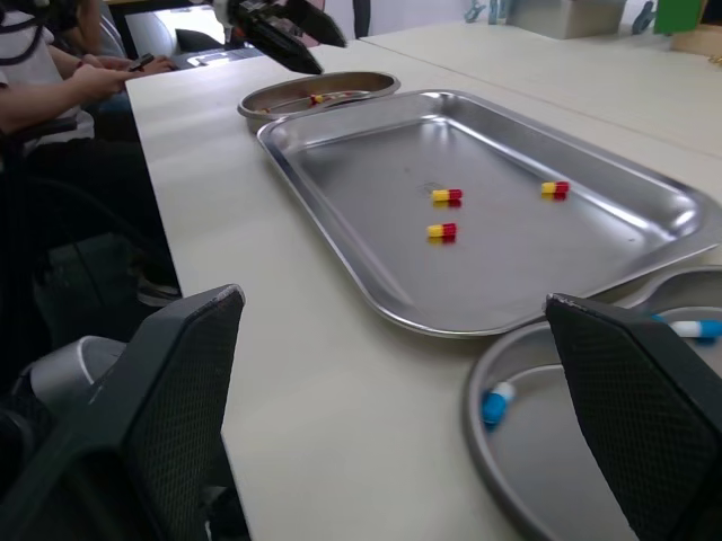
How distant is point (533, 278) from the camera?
0.246 meters

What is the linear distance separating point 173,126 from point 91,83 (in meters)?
0.614

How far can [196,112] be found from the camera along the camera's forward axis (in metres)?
0.528

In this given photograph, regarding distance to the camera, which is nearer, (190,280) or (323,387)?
(323,387)

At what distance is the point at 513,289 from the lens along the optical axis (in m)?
0.240

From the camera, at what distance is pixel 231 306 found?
94mm

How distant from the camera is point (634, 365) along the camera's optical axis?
7.1 centimetres

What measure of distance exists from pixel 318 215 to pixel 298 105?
0.289 metres

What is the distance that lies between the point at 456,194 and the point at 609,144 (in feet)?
0.529

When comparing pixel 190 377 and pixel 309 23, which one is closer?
pixel 190 377

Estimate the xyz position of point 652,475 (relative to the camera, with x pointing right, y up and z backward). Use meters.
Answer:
(0.046, -0.032, -0.067)

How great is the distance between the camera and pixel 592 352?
8.4 centimetres

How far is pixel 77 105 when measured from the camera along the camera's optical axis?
3.076 ft

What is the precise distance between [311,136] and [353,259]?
0.226 metres

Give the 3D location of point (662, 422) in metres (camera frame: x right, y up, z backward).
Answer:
(0.046, -0.023, -0.065)

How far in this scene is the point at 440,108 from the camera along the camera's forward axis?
17.52 inches

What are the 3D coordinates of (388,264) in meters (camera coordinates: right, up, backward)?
(0.018, 0.004, -0.264)

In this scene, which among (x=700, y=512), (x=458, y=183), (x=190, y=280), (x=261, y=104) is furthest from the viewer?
(x=261, y=104)

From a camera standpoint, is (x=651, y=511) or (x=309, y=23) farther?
(x=309, y=23)

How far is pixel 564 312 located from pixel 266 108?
0.483 m

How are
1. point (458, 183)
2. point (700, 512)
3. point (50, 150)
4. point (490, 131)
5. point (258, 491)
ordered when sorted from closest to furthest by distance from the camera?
1. point (700, 512)
2. point (258, 491)
3. point (458, 183)
4. point (490, 131)
5. point (50, 150)

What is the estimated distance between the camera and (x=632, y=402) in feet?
0.234

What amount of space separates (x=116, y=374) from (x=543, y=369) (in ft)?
0.551
